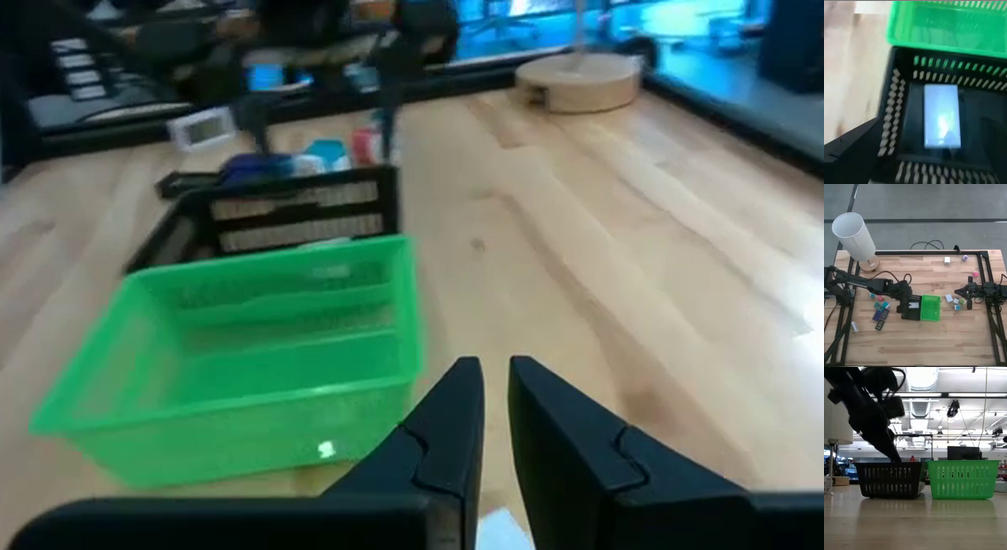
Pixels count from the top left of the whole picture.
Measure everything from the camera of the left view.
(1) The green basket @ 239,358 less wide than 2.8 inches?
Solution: no
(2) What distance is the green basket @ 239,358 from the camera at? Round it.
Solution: It's 12 inches away.
